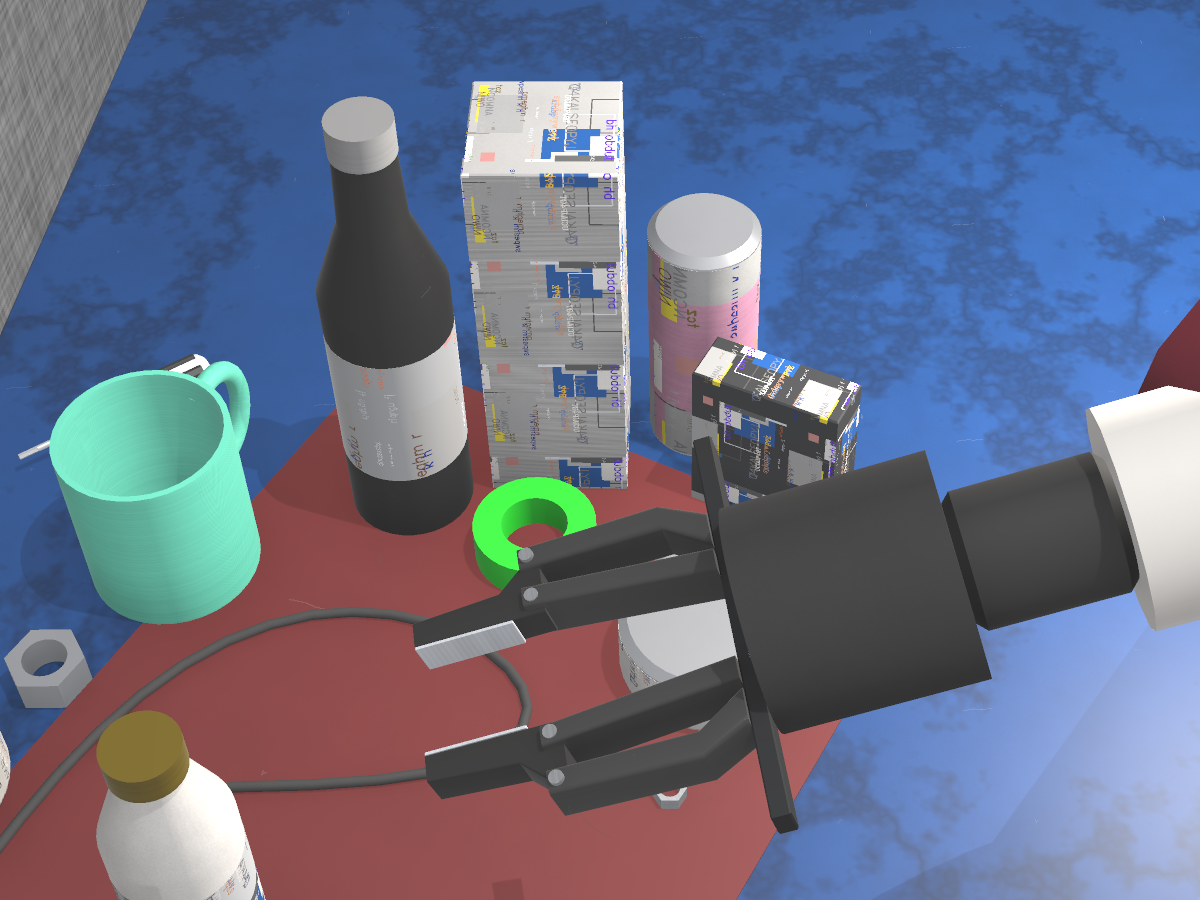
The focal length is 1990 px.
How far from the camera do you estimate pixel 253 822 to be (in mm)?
864

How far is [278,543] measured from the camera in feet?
3.19

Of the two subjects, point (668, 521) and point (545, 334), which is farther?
point (545, 334)

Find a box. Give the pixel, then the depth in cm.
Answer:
(771, 421), 91.5 cm

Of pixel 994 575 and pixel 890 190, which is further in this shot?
pixel 890 190

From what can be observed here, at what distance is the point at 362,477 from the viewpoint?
37.46 inches

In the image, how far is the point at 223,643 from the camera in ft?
3.04

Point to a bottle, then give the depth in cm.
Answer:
(168, 818), 70.3 cm

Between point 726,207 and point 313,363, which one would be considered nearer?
point 726,207

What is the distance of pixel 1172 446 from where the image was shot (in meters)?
0.55

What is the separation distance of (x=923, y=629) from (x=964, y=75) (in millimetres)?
722

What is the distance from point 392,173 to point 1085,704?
1.267ft

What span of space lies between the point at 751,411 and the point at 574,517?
102 mm

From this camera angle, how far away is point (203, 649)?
92.2cm

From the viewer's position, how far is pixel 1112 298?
107.1cm

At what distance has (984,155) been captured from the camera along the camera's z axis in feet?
3.79

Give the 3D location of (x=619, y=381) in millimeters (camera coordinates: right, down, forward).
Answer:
(9, -32, 931)

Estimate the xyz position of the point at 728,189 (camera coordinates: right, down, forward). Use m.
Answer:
(0.074, -0.149, 1.142)

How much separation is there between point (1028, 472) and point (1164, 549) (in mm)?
48
